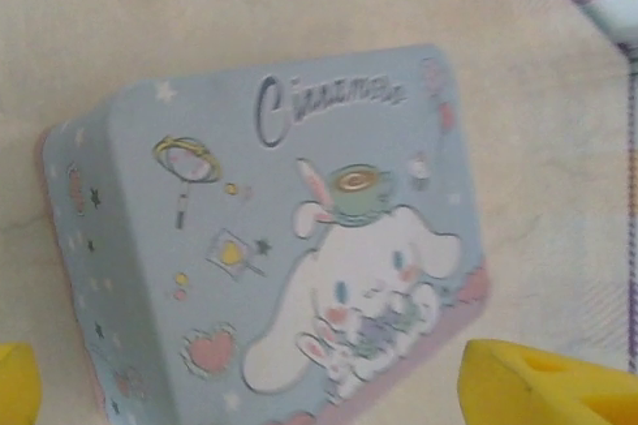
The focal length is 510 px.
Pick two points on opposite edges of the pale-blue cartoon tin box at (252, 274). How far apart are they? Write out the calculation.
Physical size ≈ 18.2 cm
Edges: (74, 305), (480, 235)
Apparent size = √((480 − 74)² + (305 − 235)²) = 412 px
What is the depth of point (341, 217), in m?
0.183
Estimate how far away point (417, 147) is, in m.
0.215
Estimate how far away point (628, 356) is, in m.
0.574
